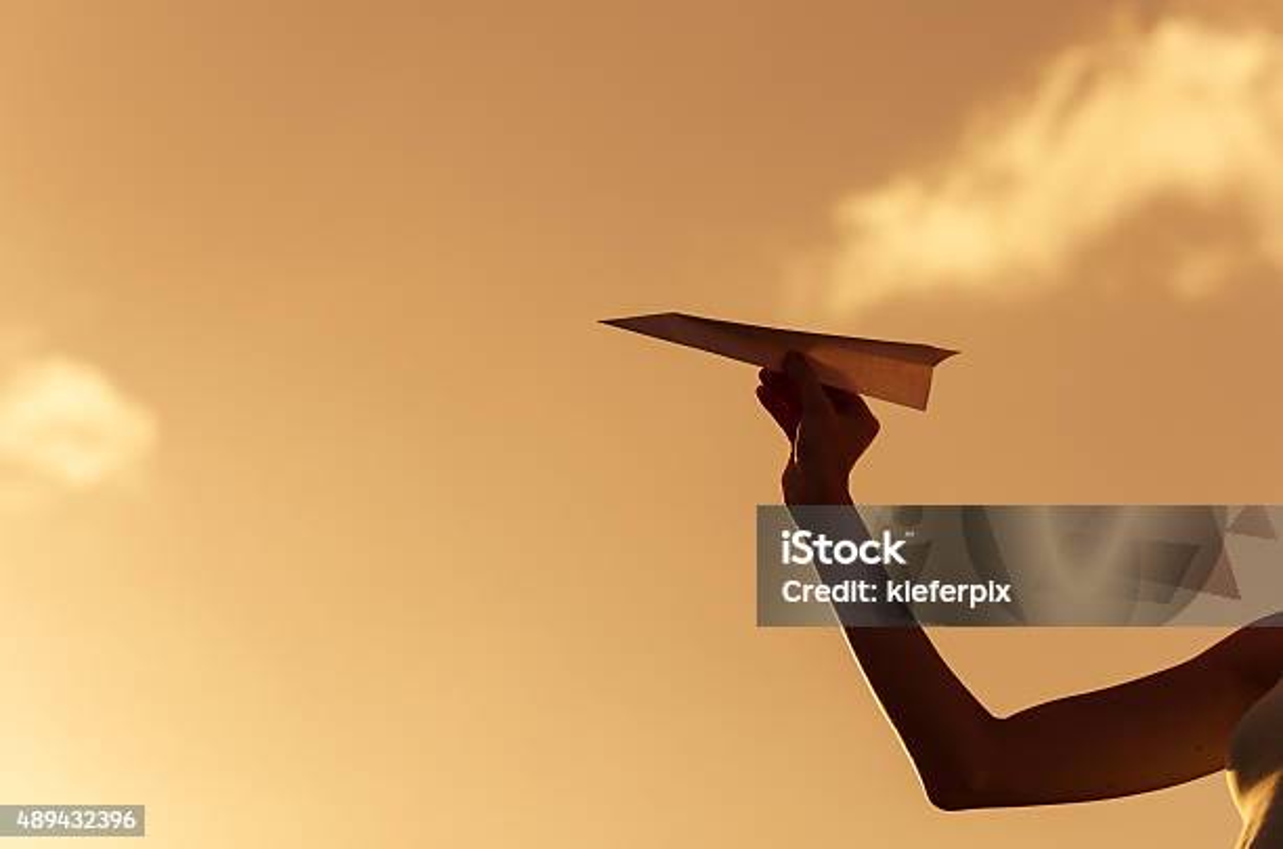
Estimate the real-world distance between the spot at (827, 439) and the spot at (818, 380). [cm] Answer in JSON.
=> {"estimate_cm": 6}
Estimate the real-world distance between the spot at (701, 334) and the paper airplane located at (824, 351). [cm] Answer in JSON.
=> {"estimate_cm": 10}
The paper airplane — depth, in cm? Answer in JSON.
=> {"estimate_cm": 196}
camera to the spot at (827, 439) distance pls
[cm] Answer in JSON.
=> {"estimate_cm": 192}
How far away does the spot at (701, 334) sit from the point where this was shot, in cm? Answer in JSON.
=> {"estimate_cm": 197}
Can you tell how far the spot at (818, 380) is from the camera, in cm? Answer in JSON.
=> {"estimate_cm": 196}
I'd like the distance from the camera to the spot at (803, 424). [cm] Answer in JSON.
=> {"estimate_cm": 193}
